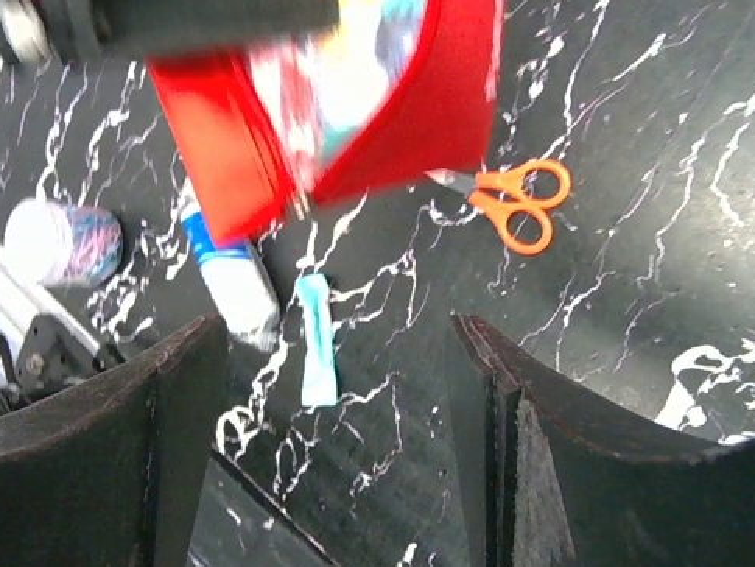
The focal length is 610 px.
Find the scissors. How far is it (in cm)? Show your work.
Pixel: (480, 187)
Opposite edges: (499, 172), (507, 247)
Span in pixels = sqrt((507 - 499)^2 + (247 - 172)^2) = 75 px
Actual span: about 3.8 cm
Distance from the camera = focal length * actual span / span in pixels = 610 * 3.8 / 75 = 30.9 cm
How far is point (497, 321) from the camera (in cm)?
31.0
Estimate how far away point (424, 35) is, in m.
0.151
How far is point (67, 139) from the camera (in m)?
0.481
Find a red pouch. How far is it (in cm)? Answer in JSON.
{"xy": [431, 120], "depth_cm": 19.2}
